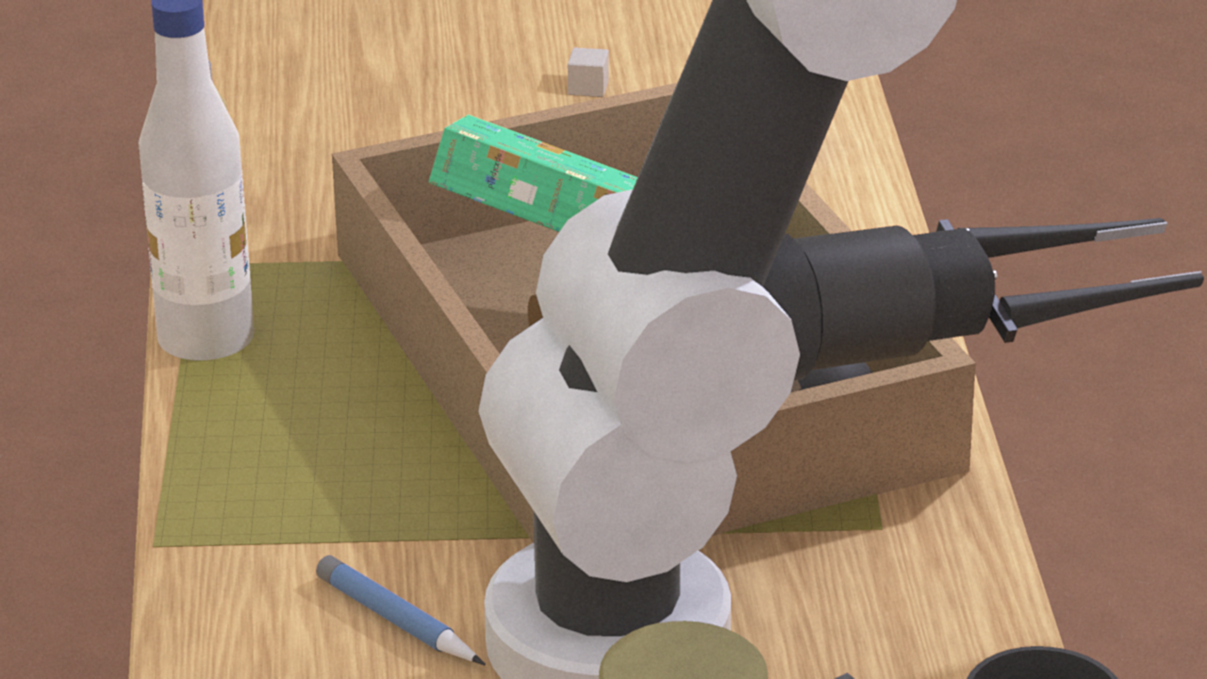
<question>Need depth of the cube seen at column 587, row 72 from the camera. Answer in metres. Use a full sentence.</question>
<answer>The cube seen at column 587, row 72 is at a depth of 2.38 meters.</answer>
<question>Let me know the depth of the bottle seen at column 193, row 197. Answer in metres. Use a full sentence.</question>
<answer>From the look of it, the bottle seen at column 193, row 197 is 2.04 meters from the camera.</answer>
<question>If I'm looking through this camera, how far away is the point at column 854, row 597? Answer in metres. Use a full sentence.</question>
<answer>From where the picture was taken, the point at column 854, row 597 is about 1.89 meters away.</answer>
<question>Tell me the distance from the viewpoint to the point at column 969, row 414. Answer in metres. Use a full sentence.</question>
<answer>The distance between the camera and the point at column 969, row 414 comes out to 1.97 meters.</answer>
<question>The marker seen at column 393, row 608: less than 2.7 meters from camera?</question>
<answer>Yep</answer>
